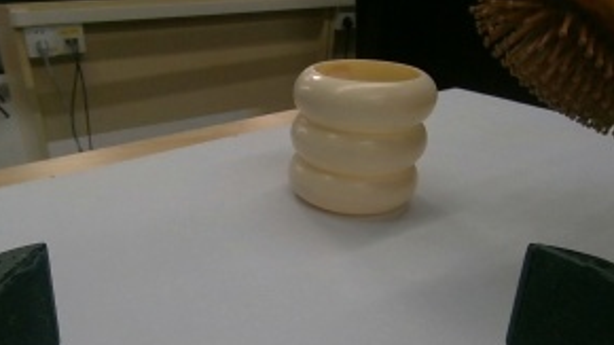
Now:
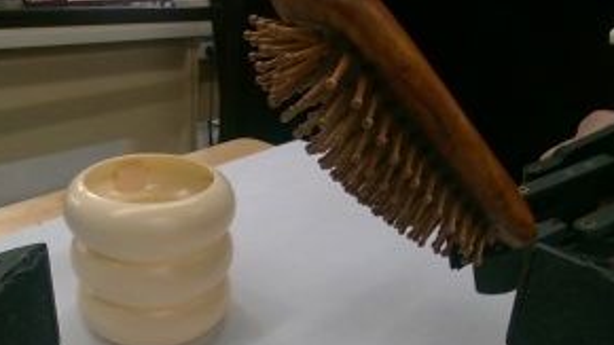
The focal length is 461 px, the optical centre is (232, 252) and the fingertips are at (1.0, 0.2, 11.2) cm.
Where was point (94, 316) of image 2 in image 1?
[303, 182]
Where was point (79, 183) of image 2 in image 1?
[307, 71]
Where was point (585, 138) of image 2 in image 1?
out of view
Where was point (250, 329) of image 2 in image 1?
[432, 212]
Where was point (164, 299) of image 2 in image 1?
[366, 169]
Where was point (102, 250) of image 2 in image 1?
[322, 122]
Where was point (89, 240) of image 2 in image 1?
[313, 113]
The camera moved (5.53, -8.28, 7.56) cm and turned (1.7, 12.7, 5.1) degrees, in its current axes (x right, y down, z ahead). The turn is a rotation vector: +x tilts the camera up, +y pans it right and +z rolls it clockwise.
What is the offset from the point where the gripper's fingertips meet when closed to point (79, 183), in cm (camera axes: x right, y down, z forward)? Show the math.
Match in image 1: (307, 71)
Lens distortion: small
With the camera's turn undone = (307, 71) rotated by (-1.7, -12.7, -5.1) degrees = (189, 87)
Shift in x = 189 - 79 = 110 px
Pixels from centre = 189 - 232 = -43 px
Depth = (focal length * move right - pixels from centre * move ahead) / shift = (461 * 5.53 - (-43) * 7.56) / 110 = (2549.33 - (-325.08)) / 110 = 2874.41 / 110 = 26.1 cm
Right of the camera = (x - centre x) * depth / focal length = (79 - 232) * 26.1 / 461 = -8.7 cm
Down from the camera = (y - centre y) * depth / focal length = (183 - 252) * 26.1 / 461 = -3.9 cm
Offset = (right, down, depth) - fingertips = (-8.7, -3.9, 26.1) - (1.0, 0.2, 11.2) = (-9.7, -4.1, 14.9) cm
Would the fingertips close on that exact spot? no
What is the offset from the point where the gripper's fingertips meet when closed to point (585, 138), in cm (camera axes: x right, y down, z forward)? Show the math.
Match in image 1: out of view, so can't triangulate
Depth by eye ≈ 23.1 cm
Right of the camera ≈ 17.9 cm
Down from the camera ≈ -5.8 cm
Offset = (right, down, depth) - fingertips = (17.9, -5.8, 23.1) - (1.0, 0.2, 11.2) = (16.9, -6.0, 11.9) cm
Would the fingertips close on that exact spot? no
